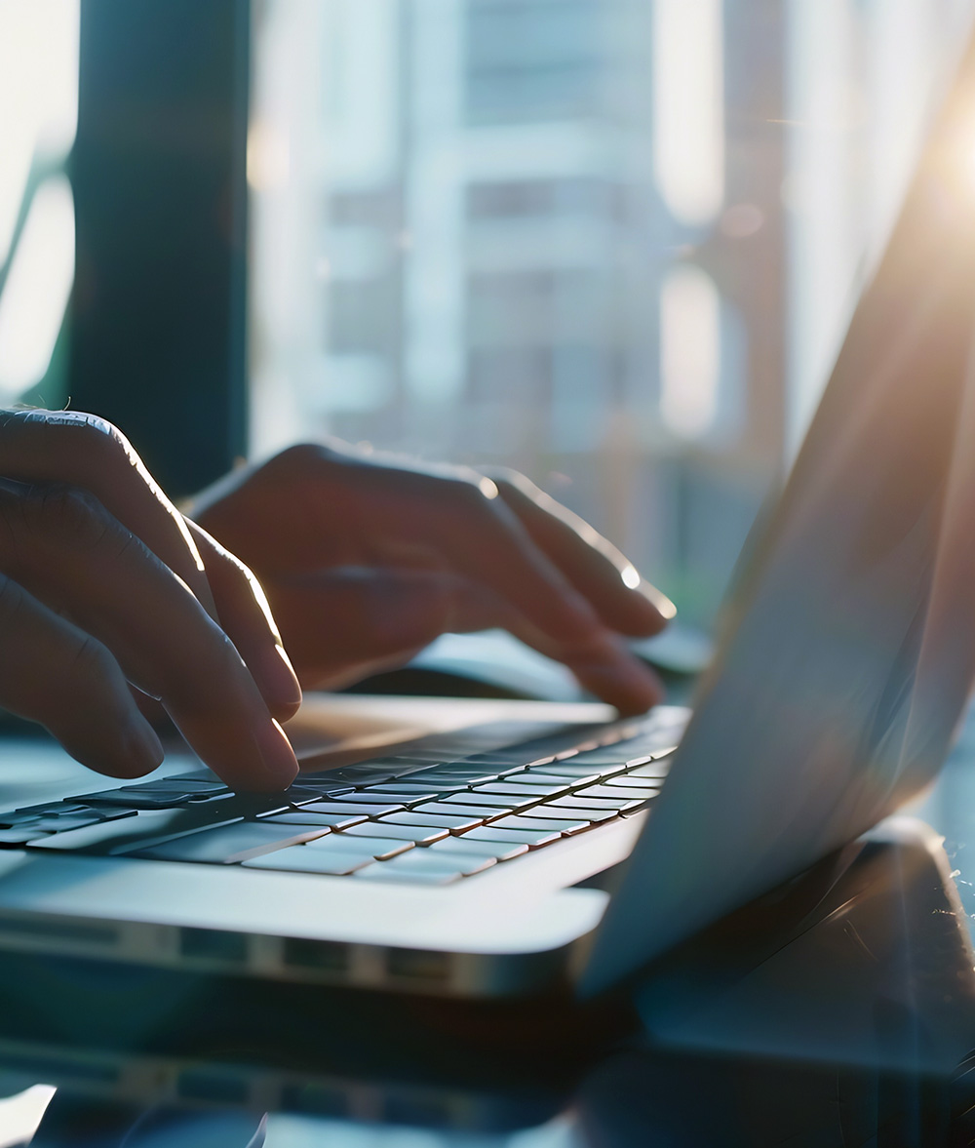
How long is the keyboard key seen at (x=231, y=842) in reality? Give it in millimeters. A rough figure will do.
26
